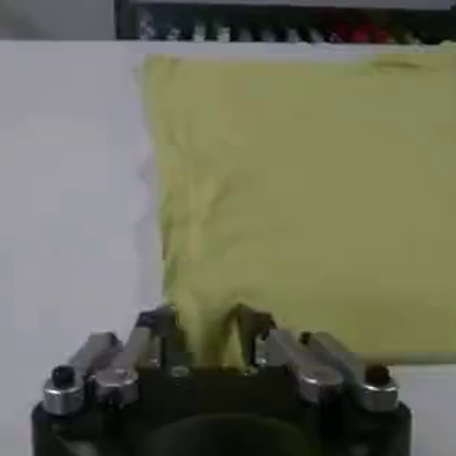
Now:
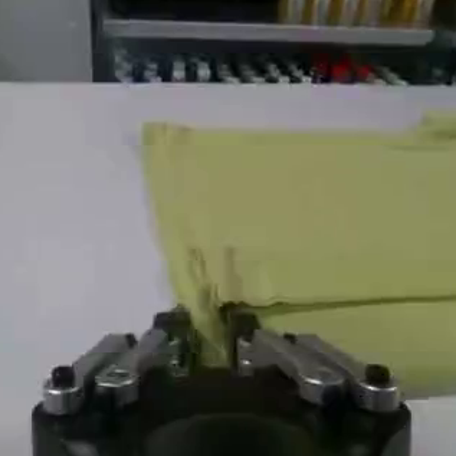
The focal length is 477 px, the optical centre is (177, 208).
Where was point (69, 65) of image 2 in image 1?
[96, 31]
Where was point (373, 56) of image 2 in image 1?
[396, 22]
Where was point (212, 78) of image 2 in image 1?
[231, 41]
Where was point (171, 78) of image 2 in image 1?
[191, 40]
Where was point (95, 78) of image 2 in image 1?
[117, 38]
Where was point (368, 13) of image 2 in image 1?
out of view
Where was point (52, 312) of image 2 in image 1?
[41, 201]
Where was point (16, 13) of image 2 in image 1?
out of view
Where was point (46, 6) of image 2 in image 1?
out of view
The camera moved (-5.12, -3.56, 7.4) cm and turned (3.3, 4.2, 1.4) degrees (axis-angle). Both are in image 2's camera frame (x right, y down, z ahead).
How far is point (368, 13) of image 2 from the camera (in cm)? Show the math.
In image 1: out of view, so can't triangulate
Estimated depth ≈ 126.0 cm
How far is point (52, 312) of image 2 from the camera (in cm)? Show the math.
In image 1: (41, 201)
Lens distortion: small
Corrected for the turn = (41, 201) rotated by (-3.3, -4.2, -1.4) degrees = (2, 233)
Shift in y = 233 − 312 = -79 px
Pixels from centre = 233 − 208 = 25 px
Depth = (focal length × move down − pixels from centre × move ahead) ÷ shift = (477 × (-3.56) − 25 × 7.4) ÷ (-79) = (-1698.12 − 185) ÷ (-79) = -1883.12 ÷ (-79) = 23.8 cm
